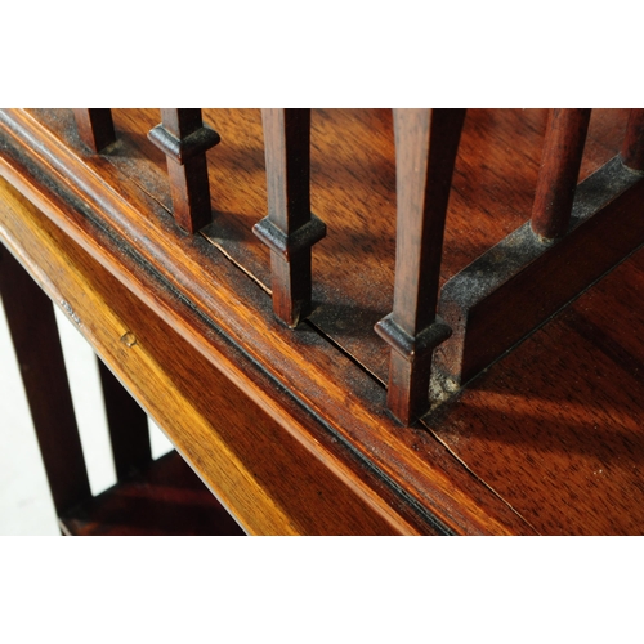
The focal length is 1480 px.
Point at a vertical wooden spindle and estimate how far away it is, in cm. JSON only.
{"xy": [419, 251], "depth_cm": 51.4}
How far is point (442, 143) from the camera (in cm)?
47.9
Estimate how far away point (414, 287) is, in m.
0.528
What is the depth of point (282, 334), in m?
0.604
